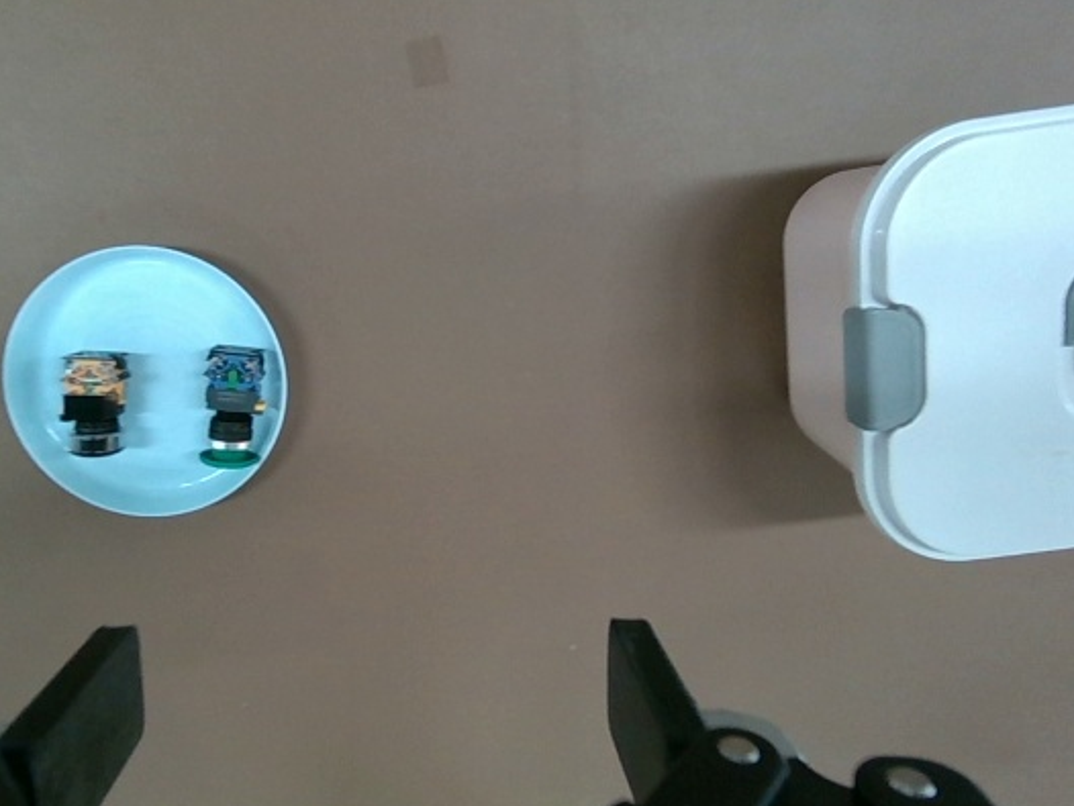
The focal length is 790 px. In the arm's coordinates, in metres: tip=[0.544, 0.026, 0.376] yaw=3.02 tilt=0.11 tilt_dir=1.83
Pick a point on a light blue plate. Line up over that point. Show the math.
Light blue plate: at (148, 300)
Where the gripper would land: (389, 322)
Error right in the picture ≈ -0.162 m
Error up in the picture ≈ 0.020 m
Picture right, in the arm's axes = (cos(yaw), sin(yaw)) = (cos(3.02), sin(3.02)) = (-0.993, 0.121)
Picture up, in the arm's axes = (-sin(yaw), cos(yaw)) = (-0.121, -0.993)
Move = error right × picture right + error up × picture up = -0.162 × (-0.993, 0.121) + 0.020 × (-0.121, -0.993) = (0.158, -0.039) m
Goal = tip + move = (0.544, 0.026) + (0.158, -0.039) = (0.702, -0.013) m
Length of the move = √(0.158² + (-0.039)²) = 0.163 m
Lined up already (within 0.02 m)? 0.163 ≥ 0.02, so no
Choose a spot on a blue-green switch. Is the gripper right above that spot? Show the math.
Blue-green switch: at (235, 403)
Where the gripper would land: (389, 322)
Error right in the picture ≈ -0.101 m
Error up in the picture ≈ -0.046 m
Picture right, in the arm's axes = (cos(yaw), sin(yaw)) = (cos(3.02), sin(3.02)) = (-0.993, 0.121)
Picture up, in the arm's axes = (-sin(yaw), cos(yaw)) = (-0.121, -0.993)
Move = error right × picture right + error up × picture up = -0.101 × (-0.993, 0.121) + (-0.046) × (-0.121, -0.993) = (0.106, 0.033) m
Goal = tip + move = (0.544, 0.026) + (0.106, 0.033) = (0.650, 0.059) m
Length of the move = √(0.106² + 0.033²) = 0.111 m
Lined up (within 0.02 m)? 0.111 ≥ 0.02, so no
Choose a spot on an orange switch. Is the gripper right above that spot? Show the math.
Orange switch: at (92, 398)
Where the gripper would land: (389, 322)
Error right in the picture ≈ -0.193 m
Error up in the picture ≈ -0.040 m
Picture right, in the arm's axes = (cos(yaw), sin(yaw)) = (cos(3.02), sin(3.02)) = (-0.993, 0.121)
Picture up, in the arm's axes = (-sin(yaw), cos(yaw)) = (-0.121, -0.993)
Move = error right × picture right + error up × picture up = -0.193 × (-0.993, 0.121) + (-0.040) × (-0.121, -0.993) = (0.196, 0.016) m
Goal = tip + move = (0.544, 0.026) + (0.196, 0.016) = (0.740, 0.042) m
Length of the move = √(0.196² + 0.016²) = 0.197 m
Lined up (within 0.02 m)? 0.197 ≥ 0.02, so no
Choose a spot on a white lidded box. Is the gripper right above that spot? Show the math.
White lidded box: at (974, 354)
Where the gripper would land: (389, 322)
Error right in the picture ≈ 0.298 m
Error up in the picture ≈ 0.003 m
Picture right, in the arm's axes = (cos(yaw), sin(yaw)) = (cos(3.02), sin(3.02)) = (-0.993, 0.121)
Picture up, in the arm's axes = (-sin(yaw), cos(yaw)) = (-0.121, -0.993)
Move = error right × picture right + error up × picture up = 0.298 × (-0.993, 0.121) + 0.003 × (-0.121, -0.993) = (-0.296, 0.033) m
Goal = tip + move = (0.544, 0.026) + (-0.296, 0.033) = (0.248, 0.059) m
Length of the move = √((-0.296)² + 0.033²) = 0.298 m
Lined up (within 0.02 m)? 0.298 ≥ 0.02, so no
